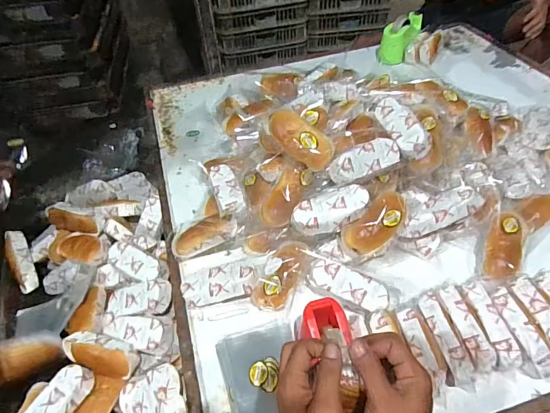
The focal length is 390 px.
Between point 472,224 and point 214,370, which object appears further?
point 472,224

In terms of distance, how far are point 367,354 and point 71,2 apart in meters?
1.596

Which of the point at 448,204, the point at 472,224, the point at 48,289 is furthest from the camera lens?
the point at 48,289

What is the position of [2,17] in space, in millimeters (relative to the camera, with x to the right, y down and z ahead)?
(-931, -646, 1334)

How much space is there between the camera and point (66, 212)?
93.1 cm

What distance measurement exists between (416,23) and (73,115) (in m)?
1.378

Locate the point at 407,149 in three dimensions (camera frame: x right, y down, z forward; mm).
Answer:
(255, -109, 752)

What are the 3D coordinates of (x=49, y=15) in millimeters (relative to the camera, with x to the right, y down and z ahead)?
(-804, -681, 1393)

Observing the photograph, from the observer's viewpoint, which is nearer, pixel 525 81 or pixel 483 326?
pixel 483 326

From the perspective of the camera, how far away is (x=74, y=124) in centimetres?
158.5

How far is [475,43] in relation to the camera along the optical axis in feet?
4.741

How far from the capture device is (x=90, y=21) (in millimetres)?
1547

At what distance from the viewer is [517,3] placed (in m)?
1.477

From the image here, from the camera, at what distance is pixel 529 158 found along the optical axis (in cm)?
91.2

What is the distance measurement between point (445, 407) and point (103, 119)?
162.6 cm

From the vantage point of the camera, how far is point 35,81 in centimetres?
148.1

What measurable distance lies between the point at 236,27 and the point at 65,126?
2.748ft

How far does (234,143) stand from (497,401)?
735 millimetres

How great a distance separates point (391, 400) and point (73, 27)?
5.410 ft

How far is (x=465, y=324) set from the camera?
0.612 meters

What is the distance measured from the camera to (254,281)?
2.298ft

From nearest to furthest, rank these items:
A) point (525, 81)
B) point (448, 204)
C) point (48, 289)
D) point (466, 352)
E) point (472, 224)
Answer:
point (466, 352) < point (448, 204) < point (472, 224) < point (48, 289) < point (525, 81)
